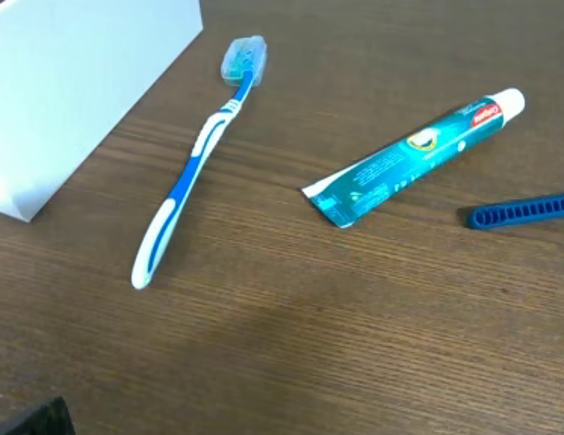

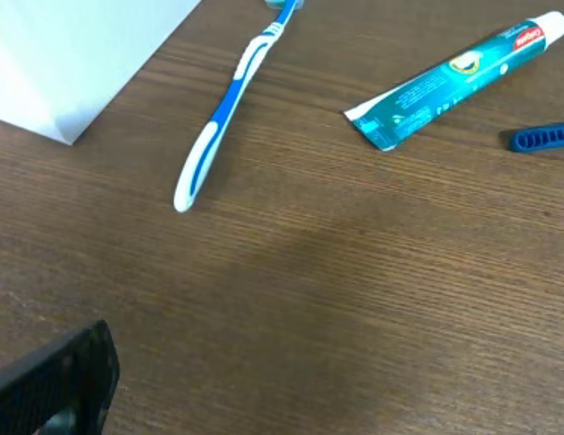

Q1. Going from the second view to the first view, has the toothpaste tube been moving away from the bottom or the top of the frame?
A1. the top

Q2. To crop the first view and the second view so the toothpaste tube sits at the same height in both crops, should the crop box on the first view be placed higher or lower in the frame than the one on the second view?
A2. lower

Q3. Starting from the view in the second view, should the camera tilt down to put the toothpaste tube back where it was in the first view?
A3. no

